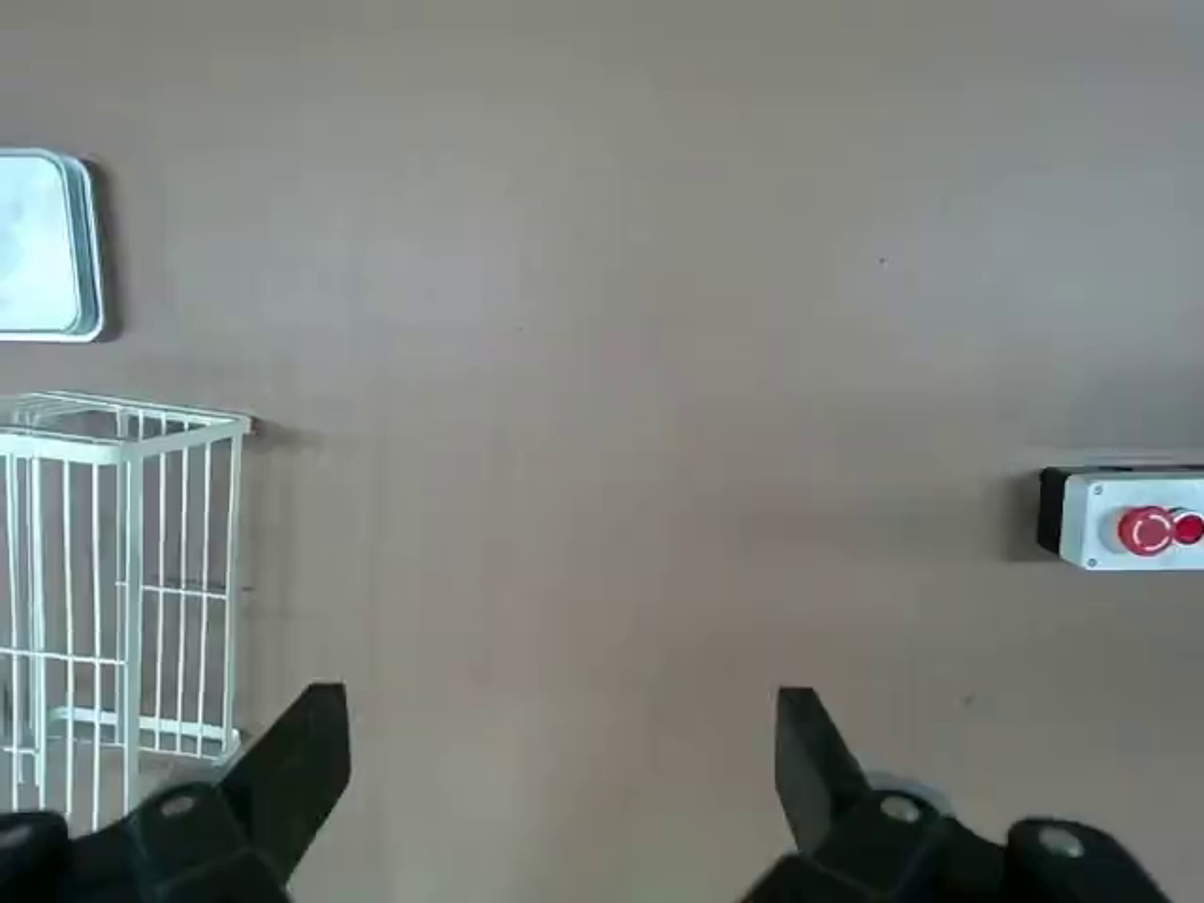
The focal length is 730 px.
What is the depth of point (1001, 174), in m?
0.579
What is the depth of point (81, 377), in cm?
62.4
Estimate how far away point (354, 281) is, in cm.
60.5
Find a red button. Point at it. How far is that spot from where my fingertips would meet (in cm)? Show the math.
Where the fingertips would meet: at (566, 698), depth ≈ 15.6 cm
Red button: at (1148, 527), depth ≈ 53.2 cm
Forward = object depth - fingertip depth = 53.2 - 15.6 = 37.6 cm
Right of the fingertips ≈ 40.8 cm
Down from the fingertips ≈ -0.2 cm
Distance = sqrt(forward^2 + right^2 + down^2) = sqrt(37.6^2 + 40.8^2 + (-0.2)^2) = 55.5 cm
